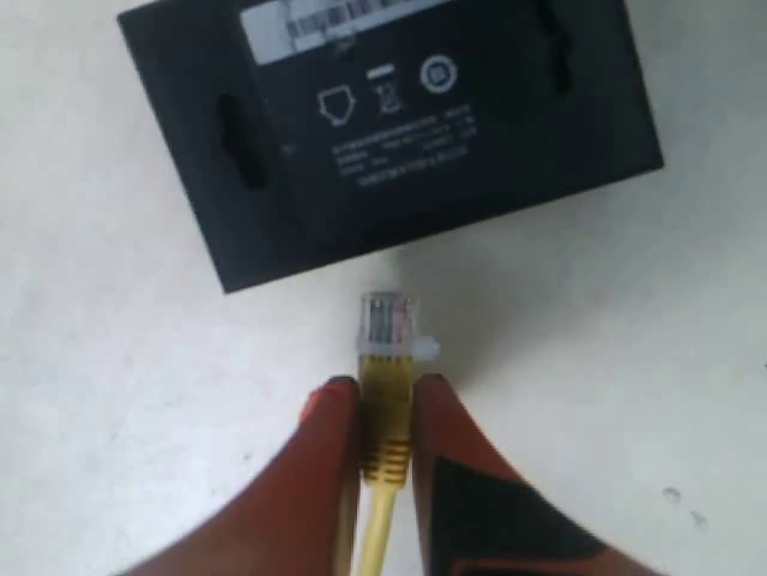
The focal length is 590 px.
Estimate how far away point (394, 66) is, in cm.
9.8
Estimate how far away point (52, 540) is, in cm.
14.8
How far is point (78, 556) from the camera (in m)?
0.15
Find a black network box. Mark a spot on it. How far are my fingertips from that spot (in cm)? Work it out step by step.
Where the fingertips would meet: pixel (389, 419), depth ≈ 12.0 cm
Black network box: pixel (384, 133), depth ≈ 10.1 cm
Forward = object depth - fingertip depth = 10.1 - 12.0 = -1.9 cm
Right of the fingertips ≈ -0.1 cm
Down from the fingertips ≈ -5.4 cm
Total distance = √(forward² + right² + down²) = √((-1.9)² + (-0.1)² + (-5.4)²) = 5.7 cm
